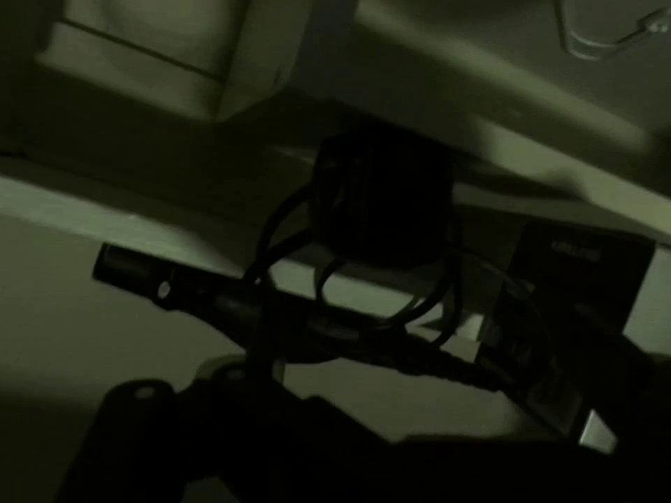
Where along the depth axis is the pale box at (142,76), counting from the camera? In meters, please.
0.509 m
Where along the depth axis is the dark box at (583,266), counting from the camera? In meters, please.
0.267 m
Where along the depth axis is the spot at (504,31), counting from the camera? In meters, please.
0.523 m
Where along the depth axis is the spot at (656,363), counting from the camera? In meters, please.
0.121 m
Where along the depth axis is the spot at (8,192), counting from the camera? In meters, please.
0.262 m
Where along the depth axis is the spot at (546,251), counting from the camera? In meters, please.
0.297 m
